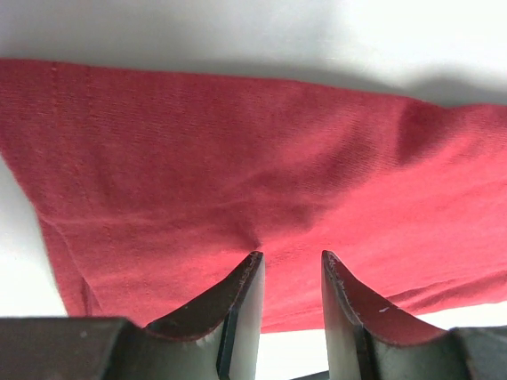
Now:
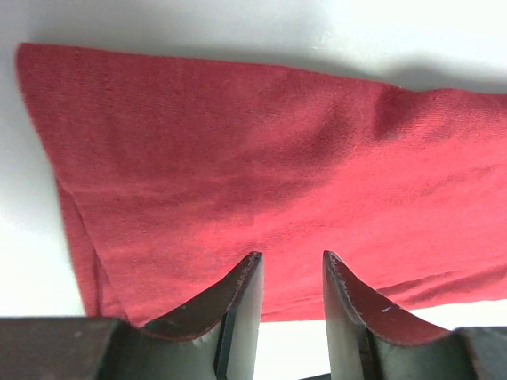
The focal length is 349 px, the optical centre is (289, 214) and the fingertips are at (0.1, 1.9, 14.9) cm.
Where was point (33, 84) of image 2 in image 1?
[1, 111]
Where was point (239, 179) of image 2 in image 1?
[245, 204]
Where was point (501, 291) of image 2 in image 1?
[502, 294]
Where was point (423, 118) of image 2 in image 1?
[451, 139]
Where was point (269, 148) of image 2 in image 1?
[280, 173]
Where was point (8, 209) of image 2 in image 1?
out of view
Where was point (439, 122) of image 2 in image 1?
[467, 142]
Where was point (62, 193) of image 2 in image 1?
[43, 224]
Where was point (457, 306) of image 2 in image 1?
[459, 310]
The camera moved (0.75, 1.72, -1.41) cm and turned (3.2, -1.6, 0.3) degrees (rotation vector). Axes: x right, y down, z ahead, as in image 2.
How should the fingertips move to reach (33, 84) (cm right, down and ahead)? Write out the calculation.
Same point in image 1: (1, 111)
Lens distortion: small
Corrected for the turn = (1, 111) rotated by (-3.2, 1.6, -0.3) degrees = (21, 135)
Shift in y = 135 − 84 = 51 px
Pixels from centre = 135 − 214 = -79 px
Depth = (focal length × move down − pixels from centre × move ahead) ÷ shift = (349 × 1.72 − (-79) × (-1.41)) ÷ 51 = (600.28 − 111.39) ÷ 51 = 488.89 ÷ 51 = 9.6 cm
Right of the camera = (x − centre x) × depth ÷ focal length = (33 − 289) × 9.6 ÷ 349 = -7.0 cm
Down from the camera = (y − centre y) × depth ÷ focal length = (84 − 214) × 9.6 ÷ 349 = -3.6 cm
From the fingertips = (right, down, depth) − fingertips = (-7.0, -3.6, 9.6) − (0.1, 1.9, 14.9) = (-7.1, -5.5, -5.3) cm
Between the fingers? no
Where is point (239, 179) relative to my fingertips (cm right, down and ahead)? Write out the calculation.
Same point in image 1: (245, 204)
Lens distortion: small
Corrected for the turn = (245, 204) rotated by (-3.2, 1.6, -0.3) degrees = (255, 224)
Shift in y = 224 − 179 = 45 px
Pixels from centre = 224 − 214 = 10 px
Depth = (focal length × move down − pixels from centre × move ahead) ÷ shift = (349 × 1.72 − 10 × (-1.41)) ÷ 45 = (600.28 − (-14.1)) ÷ 45 = 614.38 ÷ 45 = 13.7 cm
Right of the camera = (x − centre x) × depth ÷ focal length = (239 − 289) × 13.7 ÷ 349 = -2.0 cm
Down from the camera = (y − centre y) × depth ÷ focal length = (179 − 214) × 13.7 ÷ 349 = -1.4 cm
From the fingertips = (right, down, depth) − fingertips = (-2.0, -1.4, 13.7) − (0.1, 1.9, 14.9) = (-2.1, -3.3, -1.2) cm
Between the fingers? no
